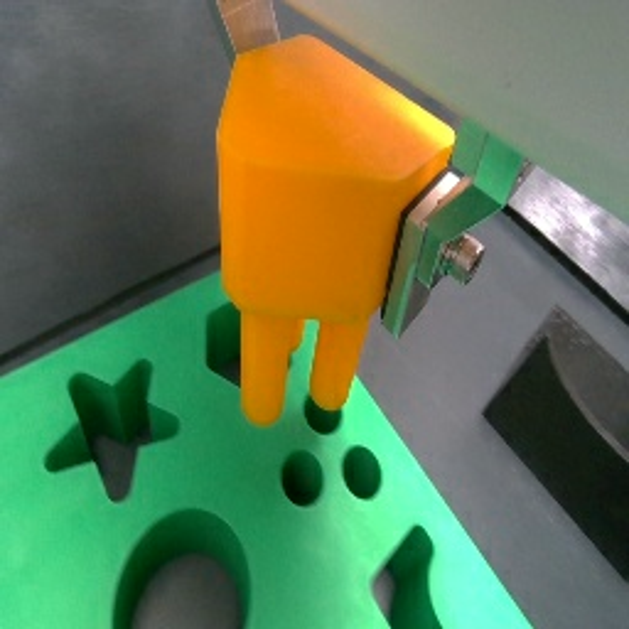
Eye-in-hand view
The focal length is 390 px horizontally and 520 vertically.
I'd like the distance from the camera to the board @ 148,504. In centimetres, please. Roughly 16.7 centimetres.
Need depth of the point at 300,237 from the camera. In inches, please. Looks like 4.3 inches.
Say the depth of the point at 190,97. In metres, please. 0.292 metres from the camera.
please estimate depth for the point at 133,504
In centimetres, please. Around 16.6 centimetres.
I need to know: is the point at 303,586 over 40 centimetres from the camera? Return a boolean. False
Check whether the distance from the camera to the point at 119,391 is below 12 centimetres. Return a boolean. False
